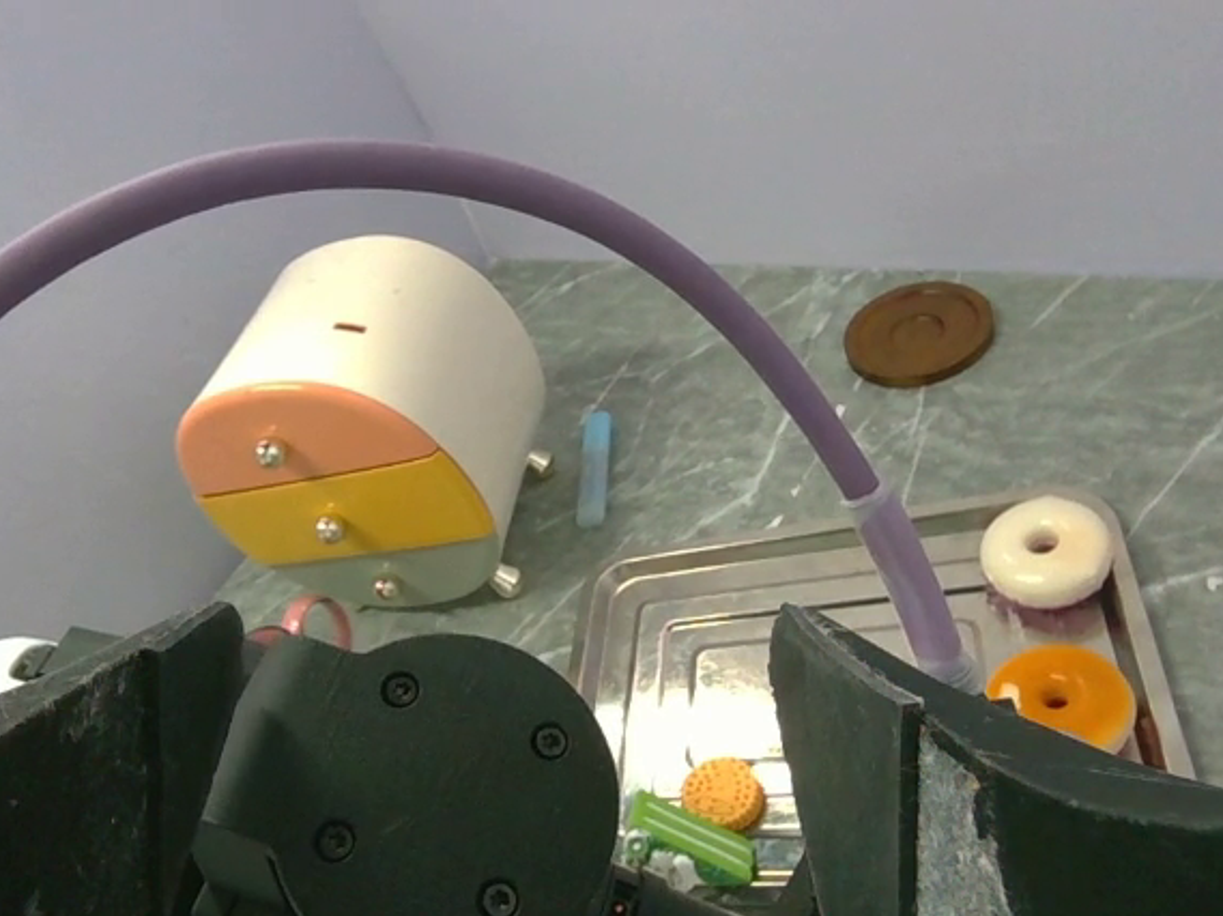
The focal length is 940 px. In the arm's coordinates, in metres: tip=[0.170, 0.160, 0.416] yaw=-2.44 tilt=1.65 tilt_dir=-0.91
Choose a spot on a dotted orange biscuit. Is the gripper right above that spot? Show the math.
Dotted orange biscuit: at (721, 790)
Spot straight below the gripper: (551, 690)
Error right in the image ≈ -0.056 m (as if seen from straight overhead; perspective puts the point's pixel right of the landing spot)
Error up in the image ≈ 0.180 m (as if seen from straight overhead; perspective puts the point's pixel below the landing spot)
Image right, in the arm's axes = (cos(yaw), sin(yaw)) = (cos(-2.44), sin(-2.44)) = (-0.764, -0.645)
Image up, in the arm's axes = (-sin(yaw), cos(yaw)) = (0.645, -0.764)
Move = error right * image right + error up * image up = -0.056 * (-0.764, -0.645) + 0.180 * (0.645, -0.764) = (0.159, -0.101) m
New position = tip + move = (0.170, 0.160) + (0.159, -0.101) = (0.329, 0.059) m
Length of the move = sqrt(0.159^2 + (-0.101)^2) = 0.188 m
Lined up (within 0.02 m)? 0.188 >= 0.02, so no
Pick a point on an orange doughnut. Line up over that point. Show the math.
Orange doughnut: at (1062, 682)
Spot straight below the gripper: (551, 690)
Error right in the image ≈ 0.135 m
Error up in the image ≈ 0.187 m
Image right, in the arm's axes = (cos(yaw), sin(yaw)) = (cos(-2.44), sin(-2.44)) = (-0.764, -0.645)
Image up, in the arm's axes = (-sin(yaw), cos(yaw)) = (0.645, -0.764)
Move = error right * image right + error up * image up = 0.135 * (-0.764, -0.645) + 0.187 * (0.645, -0.764) = (0.017, -0.230) m
New position = tip + move = (0.170, 0.160) + (0.017, -0.230) = (0.187, -0.070) m
Length of the move = sqrt(0.017^2 + (-0.230)^2) = 0.231 m
Already lined up (within 0.02 m)? 0.231 >= 0.02, so no
